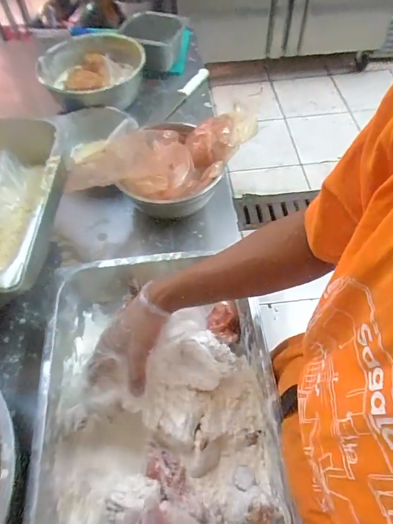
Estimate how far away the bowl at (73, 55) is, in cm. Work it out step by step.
Opposite edges: (35, 69), (143, 69)
Physical span ≈ 29.4 cm
Span in pixels = 143 - 35 = 108 px
Focal length ≈ 370 px
Distance = focal length * physical span / span in pixels = 370 * 29.4 / 108 = 100.7 cm
